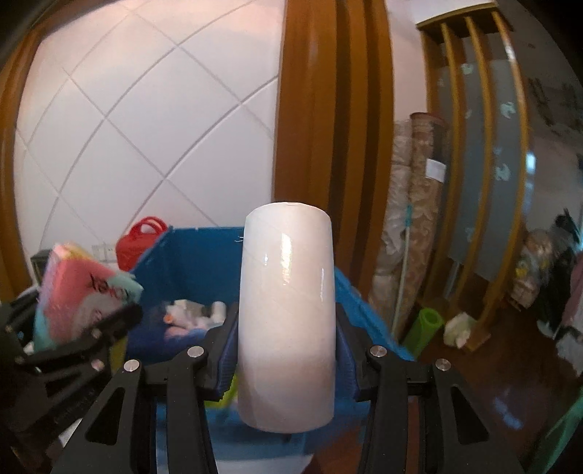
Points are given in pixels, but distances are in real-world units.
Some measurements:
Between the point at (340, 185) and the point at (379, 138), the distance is 0.267 m.
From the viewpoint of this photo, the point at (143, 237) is 0.704 m away.
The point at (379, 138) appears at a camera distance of 0.766 m.
